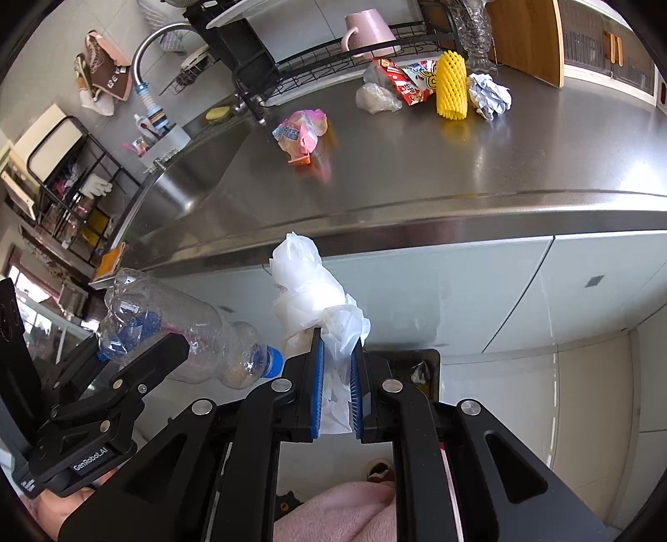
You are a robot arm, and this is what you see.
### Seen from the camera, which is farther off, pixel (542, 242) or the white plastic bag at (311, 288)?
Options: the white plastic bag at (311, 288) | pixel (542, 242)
pixel (542, 242)

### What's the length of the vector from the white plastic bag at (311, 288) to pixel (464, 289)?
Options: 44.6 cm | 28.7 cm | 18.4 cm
28.7 cm

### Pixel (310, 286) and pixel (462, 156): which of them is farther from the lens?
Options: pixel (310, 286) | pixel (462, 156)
pixel (462, 156)

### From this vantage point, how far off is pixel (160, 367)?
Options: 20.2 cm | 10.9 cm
10.9 cm

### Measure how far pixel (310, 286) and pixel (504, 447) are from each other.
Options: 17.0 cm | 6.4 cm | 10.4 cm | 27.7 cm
10.4 cm

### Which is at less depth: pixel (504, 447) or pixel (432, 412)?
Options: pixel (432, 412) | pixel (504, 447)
pixel (504, 447)

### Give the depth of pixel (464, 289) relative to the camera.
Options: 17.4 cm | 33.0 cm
33.0 cm

